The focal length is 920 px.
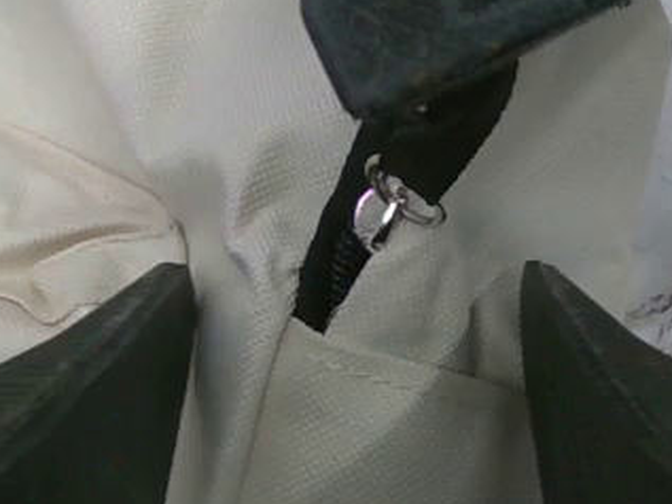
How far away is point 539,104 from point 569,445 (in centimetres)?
6.9

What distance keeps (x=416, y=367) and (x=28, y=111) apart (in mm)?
95

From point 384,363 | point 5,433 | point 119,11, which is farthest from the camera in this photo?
point 119,11

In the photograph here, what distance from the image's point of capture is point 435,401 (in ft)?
0.454

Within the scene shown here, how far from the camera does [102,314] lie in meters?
0.122

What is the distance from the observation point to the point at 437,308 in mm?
139

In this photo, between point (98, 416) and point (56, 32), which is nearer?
point (98, 416)

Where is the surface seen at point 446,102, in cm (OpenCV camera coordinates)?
(1.2, -1.6, 9.5)

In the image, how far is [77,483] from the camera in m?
0.097

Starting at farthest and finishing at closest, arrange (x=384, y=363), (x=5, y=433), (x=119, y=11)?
(x=119, y=11)
(x=384, y=363)
(x=5, y=433)

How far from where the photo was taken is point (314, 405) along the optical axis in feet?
0.447

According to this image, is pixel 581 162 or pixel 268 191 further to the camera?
pixel 581 162

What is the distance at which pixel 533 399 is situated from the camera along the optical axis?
0.435 ft

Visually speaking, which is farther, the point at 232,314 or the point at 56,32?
the point at 56,32

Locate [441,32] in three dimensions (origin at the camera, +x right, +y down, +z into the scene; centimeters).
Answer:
(0.9, -1.9, 7.7)

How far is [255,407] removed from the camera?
136 millimetres

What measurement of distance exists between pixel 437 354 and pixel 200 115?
0.055 meters

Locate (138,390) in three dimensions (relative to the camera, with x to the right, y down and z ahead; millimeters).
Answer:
(-24, 17, 118)

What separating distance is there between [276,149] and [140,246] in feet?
0.117

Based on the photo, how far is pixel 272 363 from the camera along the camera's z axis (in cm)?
13.5

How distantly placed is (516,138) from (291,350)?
0.053 metres

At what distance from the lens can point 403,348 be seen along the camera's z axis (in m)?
0.138
